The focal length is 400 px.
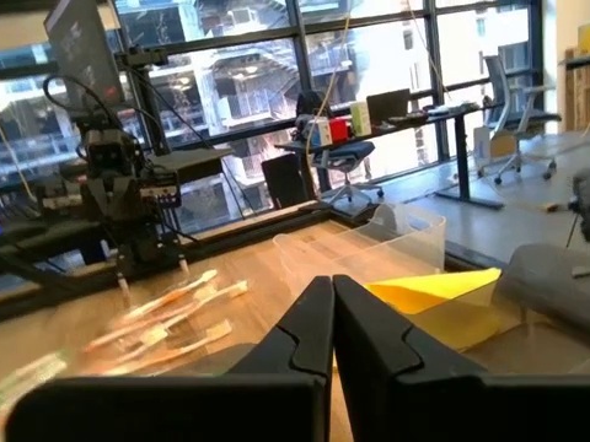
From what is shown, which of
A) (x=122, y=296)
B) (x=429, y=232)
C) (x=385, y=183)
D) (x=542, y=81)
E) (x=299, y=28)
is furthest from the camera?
(x=542, y=81)

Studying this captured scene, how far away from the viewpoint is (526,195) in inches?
129.47

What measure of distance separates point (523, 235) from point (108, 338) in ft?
8.927

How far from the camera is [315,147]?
100.92 inches

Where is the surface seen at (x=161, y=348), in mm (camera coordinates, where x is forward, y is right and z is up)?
(483, -162, -155)

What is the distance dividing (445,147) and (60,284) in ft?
14.119

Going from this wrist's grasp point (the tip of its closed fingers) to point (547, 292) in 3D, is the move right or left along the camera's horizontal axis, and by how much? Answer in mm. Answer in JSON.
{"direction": "right", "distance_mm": 225}

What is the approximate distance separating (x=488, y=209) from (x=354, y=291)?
345.4 cm

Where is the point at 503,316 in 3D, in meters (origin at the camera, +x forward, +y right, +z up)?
(0.384, 0.204, -0.093)

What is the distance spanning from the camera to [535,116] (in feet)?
11.802

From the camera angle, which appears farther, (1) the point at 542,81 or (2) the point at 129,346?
(1) the point at 542,81

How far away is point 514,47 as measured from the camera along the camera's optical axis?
4673 mm

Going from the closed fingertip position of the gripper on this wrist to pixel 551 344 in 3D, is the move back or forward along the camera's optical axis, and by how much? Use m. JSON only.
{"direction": "forward", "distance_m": 0.242}

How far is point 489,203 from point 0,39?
395.7 centimetres

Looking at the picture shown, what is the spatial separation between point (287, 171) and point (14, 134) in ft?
7.048

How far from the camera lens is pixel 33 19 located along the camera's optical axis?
9.608 ft

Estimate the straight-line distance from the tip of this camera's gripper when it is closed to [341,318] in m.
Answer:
0.025

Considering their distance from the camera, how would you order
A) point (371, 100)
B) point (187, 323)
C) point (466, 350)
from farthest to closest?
point (371, 100)
point (187, 323)
point (466, 350)

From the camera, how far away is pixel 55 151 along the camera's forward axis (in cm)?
321.5

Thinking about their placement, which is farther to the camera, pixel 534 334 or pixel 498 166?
pixel 498 166

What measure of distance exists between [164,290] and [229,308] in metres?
0.163

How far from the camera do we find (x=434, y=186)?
12.917 ft

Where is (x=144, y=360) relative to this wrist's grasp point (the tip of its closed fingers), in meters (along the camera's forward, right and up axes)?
(0.354, -0.187, -0.144)

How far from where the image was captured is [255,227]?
0.845 metres

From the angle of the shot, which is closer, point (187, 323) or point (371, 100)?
point (187, 323)

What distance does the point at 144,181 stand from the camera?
566 millimetres

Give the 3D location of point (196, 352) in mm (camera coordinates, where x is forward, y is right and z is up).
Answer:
(456, -114, -152)
